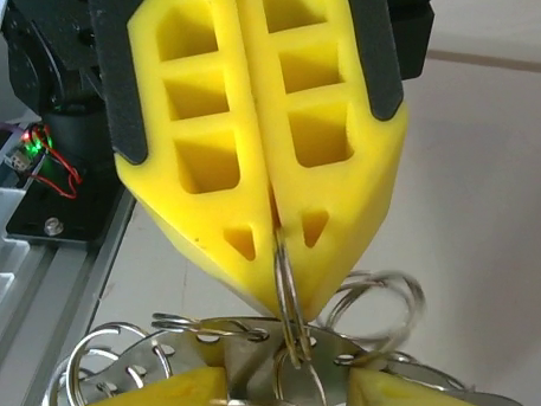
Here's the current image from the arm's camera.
Question: Please compute the straight-line distance between the spot at (168, 90) and the spot at (184, 225). Use inches.
Answer: 1.0 inches

Question: Please compute the straight-line distance between the spot at (508, 181) and the spot at (24, 124). Use inches.
Answer: 18.1 inches

Question: Please compute the straight-line distance between the spot at (140, 401) and the spot at (55, 336). Use inches.
Answer: 10.0 inches

Question: Can you tell me which is farther away, the spot at (140, 401) or the spot at (55, 336)?
Answer: The spot at (55, 336)

